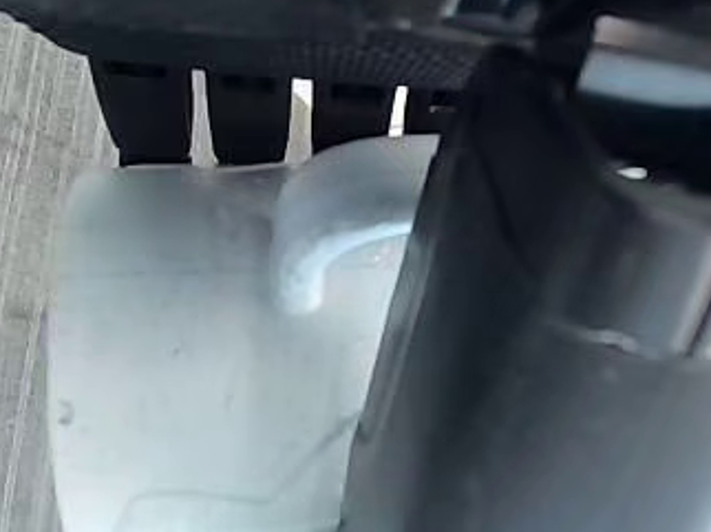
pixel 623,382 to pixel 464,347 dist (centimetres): 1.3
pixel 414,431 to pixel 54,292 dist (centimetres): 6.9
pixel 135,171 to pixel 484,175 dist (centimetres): 7.7
